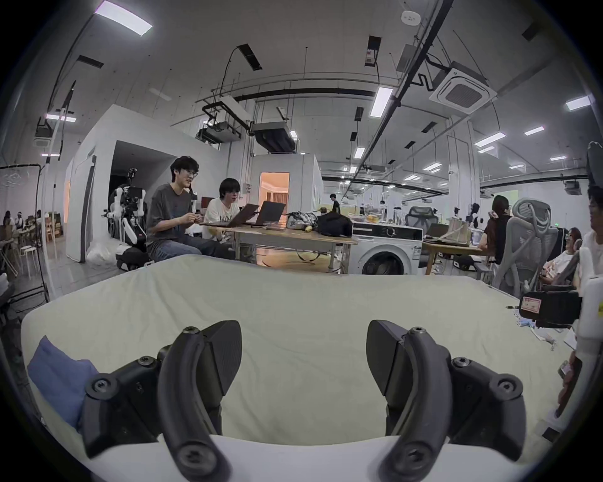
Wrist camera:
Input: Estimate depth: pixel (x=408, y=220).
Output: 2.316 m
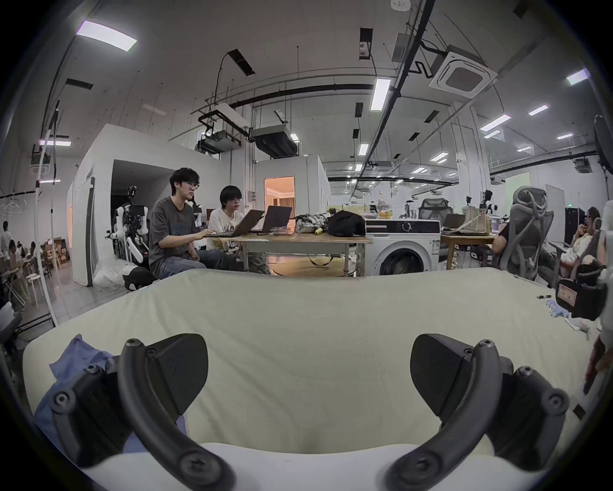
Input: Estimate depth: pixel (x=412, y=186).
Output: 7.131 m
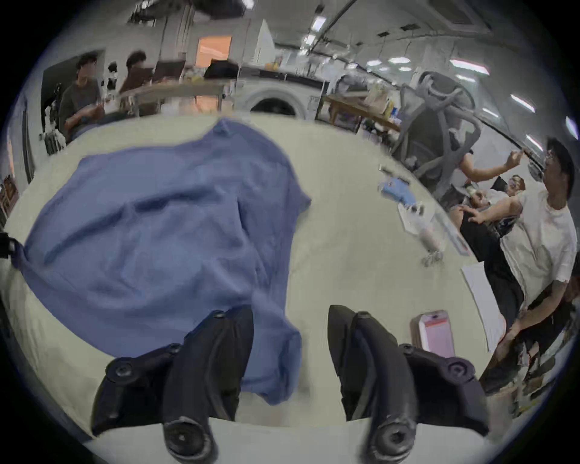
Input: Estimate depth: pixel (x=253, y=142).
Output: 0.341 m
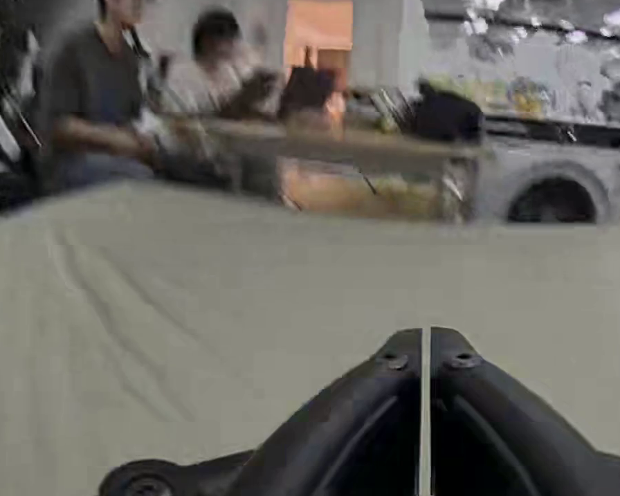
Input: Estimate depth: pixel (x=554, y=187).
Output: 1.175 m
